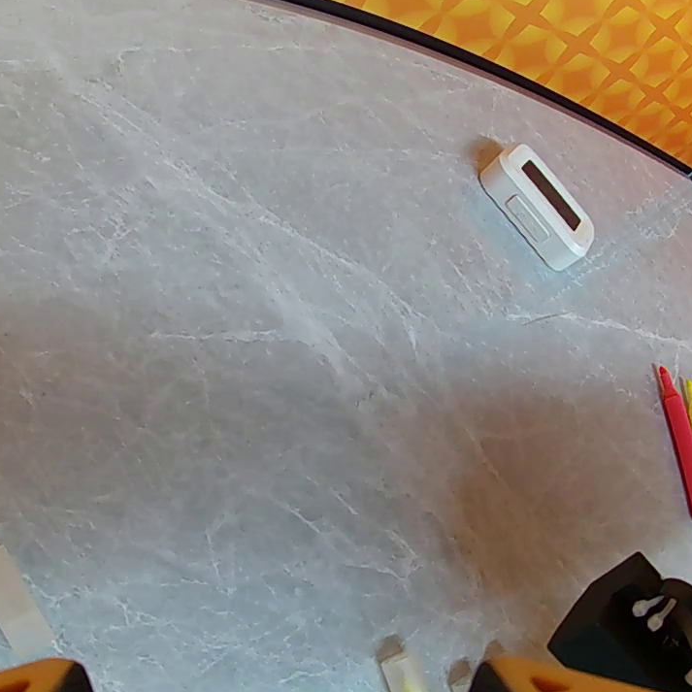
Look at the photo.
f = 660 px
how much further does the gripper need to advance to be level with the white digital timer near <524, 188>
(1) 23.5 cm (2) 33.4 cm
(2) 33.4 cm
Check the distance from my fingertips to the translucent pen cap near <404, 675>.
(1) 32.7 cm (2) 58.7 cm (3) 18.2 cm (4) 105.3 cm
(3) 18.2 cm
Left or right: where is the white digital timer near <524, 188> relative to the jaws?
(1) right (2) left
(1) right
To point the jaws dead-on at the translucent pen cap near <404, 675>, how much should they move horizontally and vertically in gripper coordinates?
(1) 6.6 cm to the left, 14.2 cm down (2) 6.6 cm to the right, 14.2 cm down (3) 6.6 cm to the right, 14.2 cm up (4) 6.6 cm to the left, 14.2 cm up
(2) 6.6 cm to the right, 14.2 cm down
